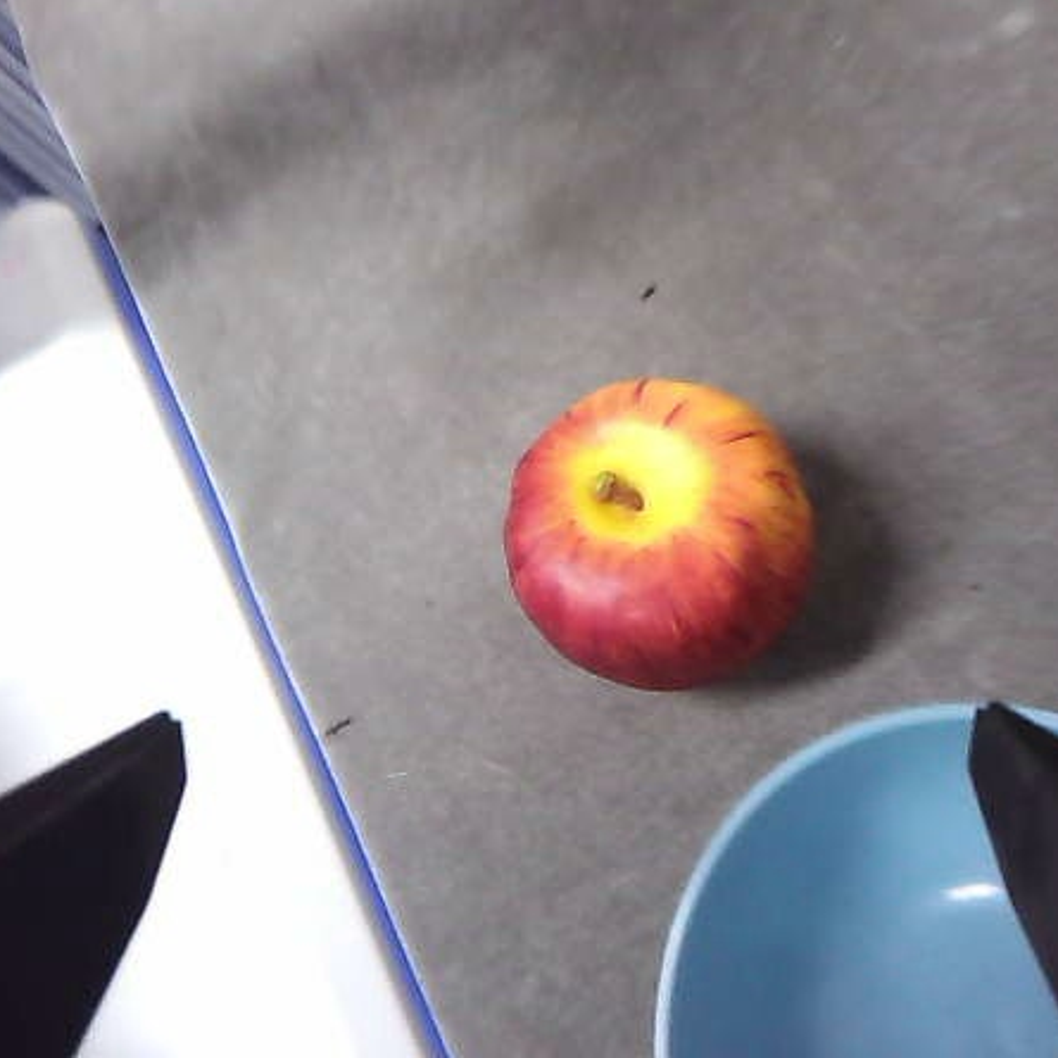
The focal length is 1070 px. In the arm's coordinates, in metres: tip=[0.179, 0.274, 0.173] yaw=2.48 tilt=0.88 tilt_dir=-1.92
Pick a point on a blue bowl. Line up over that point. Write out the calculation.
Blue bowl: pixel (845, 916)
Spot straight below the gripper: (766, 856)
Gap right in the image ~ 0.011 m
Gap up in the image ~ -0.009 m
Image right, in the arm's axes = (cos(yaw), sin(yaw)) = (cos(2.48), sin(2.48)) = (-0.789, 0.614)
Image up, in the arm's axes = (-sin(yaw), cos(yaw)) = (-0.614, -0.789)
Move = gap right * image right + gap up * image up = 0.011 * (-0.789, 0.614) + (-0.009) * (-0.614, -0.789) = (-0.003, 0.014) m
Goal = tip + move = (0.179, 0.274) + (-0.003, 0.014) = (0.176, 0.288) m
Length of the move = sqrt((-0.003)**2 + 0.014**2) = 0.014 m
Already lined up (within 0.02 m)? 0.014 < 0.02, so yes
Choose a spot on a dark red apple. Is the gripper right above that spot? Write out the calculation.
Dark red apple: pixel (659, 531)
Spot straight below the gripper: (766, 856)
Gap right in the image ~ -0.015 m
Gap up in the image ~ 0.066 m
Image right, in the arm's axes = (cos(yaw), sin(yaw)) = (cos(2.48), sin(2.48)) = (-0.789, 0.614)
Image up, in the arm's axes = (-sin(yaw), cos(yaw)) = (-0.614, -0.789)
Move = gap right * image right + gap up * image up = -0.015 * (-0.789, 0.614) + 0.066 * (-0.614, -0.789) = (-0.029, -0.061) m
Goal = tip + move = (0.179, 0.274) + (-0.029, -0.061) = (0.150, 0.213) m
Length of the move = sqrt((-0.029)**2 + (-0.061)**2) = 0.068 m
Lined up (within 0.02 m)? 0.068 >= 0.02, so no
